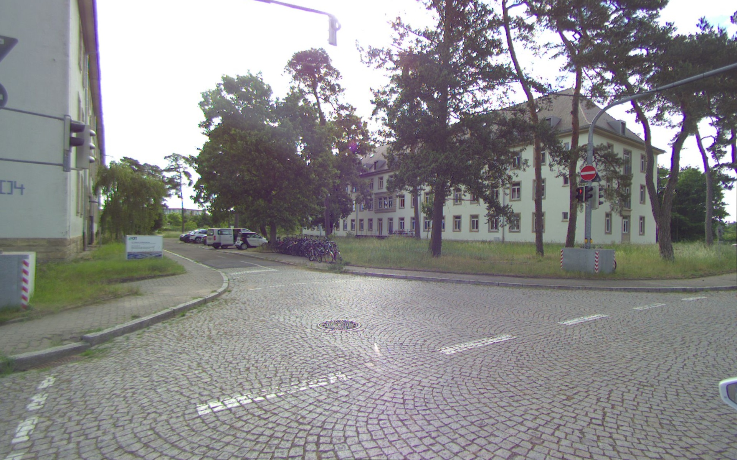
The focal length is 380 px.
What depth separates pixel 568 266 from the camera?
48.3 feet

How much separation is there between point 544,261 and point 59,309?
58.9 feet

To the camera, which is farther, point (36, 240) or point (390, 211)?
point (390, 211)

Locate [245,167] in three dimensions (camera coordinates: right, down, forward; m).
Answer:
(-8.94, -4.47, 26.96)

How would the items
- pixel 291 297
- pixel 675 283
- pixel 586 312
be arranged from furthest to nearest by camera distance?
pixel 675 283, pixel 291 297, pixel 586 312

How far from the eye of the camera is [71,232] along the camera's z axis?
17194mm

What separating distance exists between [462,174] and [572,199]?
20.2ft

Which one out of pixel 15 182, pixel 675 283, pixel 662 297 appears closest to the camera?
pixel 662 297

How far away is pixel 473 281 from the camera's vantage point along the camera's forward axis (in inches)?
484

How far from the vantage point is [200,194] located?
53.0m

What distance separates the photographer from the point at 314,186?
28.6 metres

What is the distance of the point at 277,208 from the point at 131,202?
13837 mm

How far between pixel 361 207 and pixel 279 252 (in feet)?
150

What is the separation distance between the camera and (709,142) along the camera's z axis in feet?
91.0

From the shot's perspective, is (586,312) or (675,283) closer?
(586,312)

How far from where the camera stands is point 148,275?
42.5ft

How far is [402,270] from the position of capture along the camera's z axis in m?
14.4

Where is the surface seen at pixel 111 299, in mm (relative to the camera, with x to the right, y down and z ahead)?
(-5377, 1339, 7822)

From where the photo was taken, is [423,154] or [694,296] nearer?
[694,296]

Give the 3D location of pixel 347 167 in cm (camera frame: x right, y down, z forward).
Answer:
(-390, -1016, 6106)

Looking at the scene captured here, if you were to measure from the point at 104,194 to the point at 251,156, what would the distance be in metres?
16.9

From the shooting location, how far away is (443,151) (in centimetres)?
1513

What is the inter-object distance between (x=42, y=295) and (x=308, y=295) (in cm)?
512
